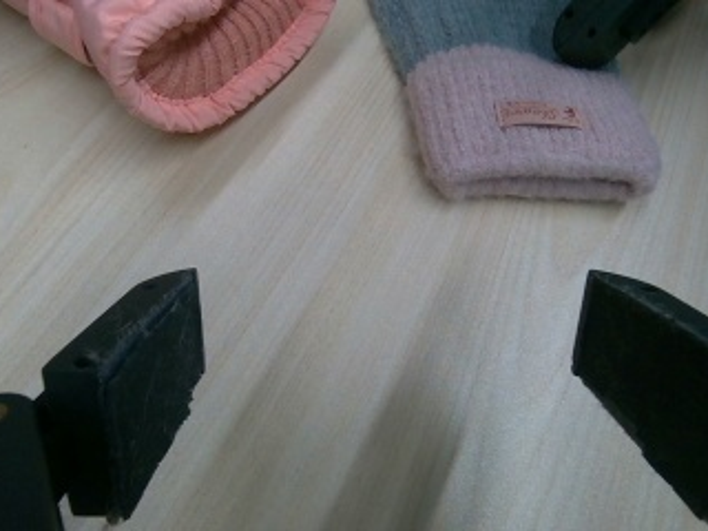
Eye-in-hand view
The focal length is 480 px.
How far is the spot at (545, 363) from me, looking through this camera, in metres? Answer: 0.142 m
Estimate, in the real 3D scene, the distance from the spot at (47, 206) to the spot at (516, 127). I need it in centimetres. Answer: 15.1 cm
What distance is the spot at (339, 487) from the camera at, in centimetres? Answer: 12.1 cm
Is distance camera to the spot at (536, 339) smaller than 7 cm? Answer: No
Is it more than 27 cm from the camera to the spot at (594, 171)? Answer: No
